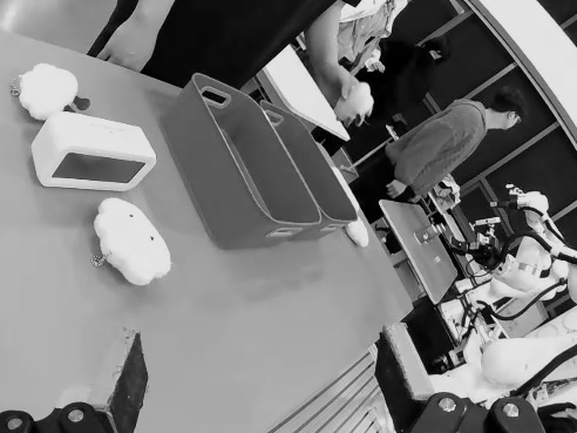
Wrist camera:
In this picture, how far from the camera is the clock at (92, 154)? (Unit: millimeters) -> 398mm, roughly.
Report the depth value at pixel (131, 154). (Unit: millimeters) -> Depth: 442mm.
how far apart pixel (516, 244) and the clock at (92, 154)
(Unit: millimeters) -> They're about 1154mm apart.
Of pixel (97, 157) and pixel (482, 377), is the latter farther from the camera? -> yep
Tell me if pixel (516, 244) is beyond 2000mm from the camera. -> nope
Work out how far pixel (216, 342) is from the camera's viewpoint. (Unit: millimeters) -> Looks like 488mm.
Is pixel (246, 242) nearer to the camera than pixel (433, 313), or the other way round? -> Pixel (246, 242) is nearer.
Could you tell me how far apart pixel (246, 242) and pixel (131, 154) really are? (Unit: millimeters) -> Roughly 224mm.
